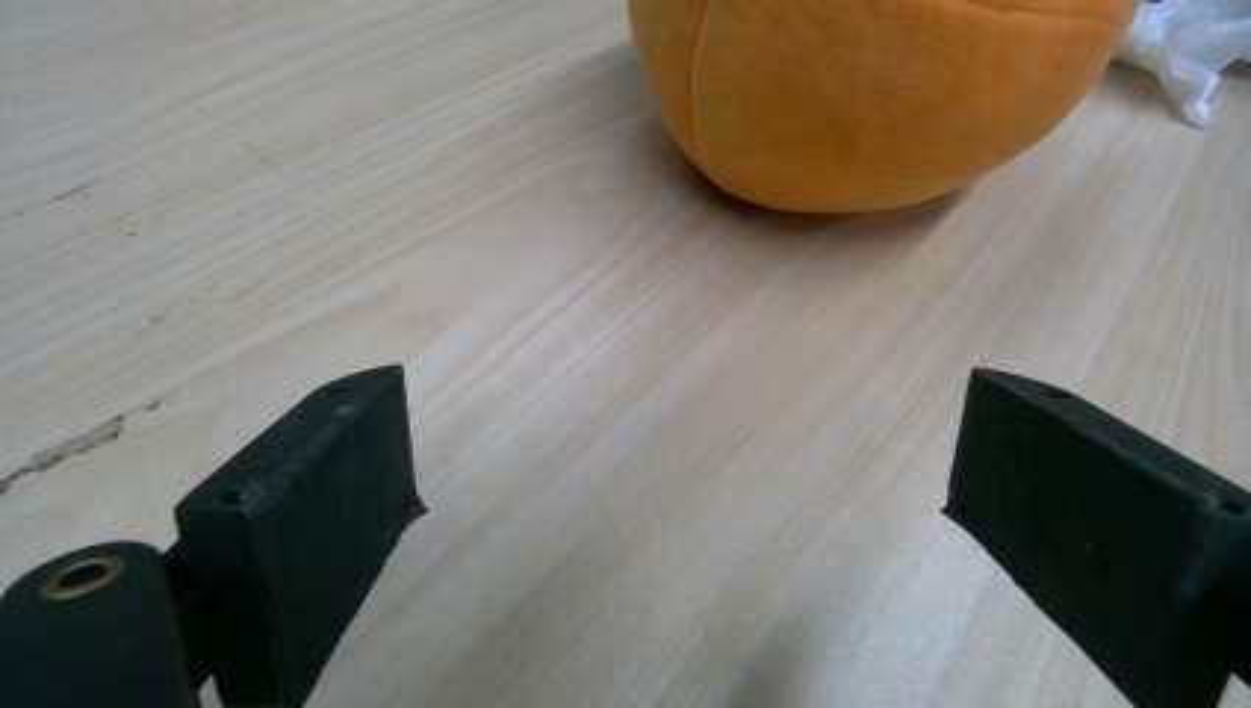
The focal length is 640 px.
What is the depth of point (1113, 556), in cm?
6.9
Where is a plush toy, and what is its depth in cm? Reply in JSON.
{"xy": [845, 104], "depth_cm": 14.1}
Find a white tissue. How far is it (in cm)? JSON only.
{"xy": [1187, 36], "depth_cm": 26.1}
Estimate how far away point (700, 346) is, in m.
0.17
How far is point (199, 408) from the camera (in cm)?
14.2
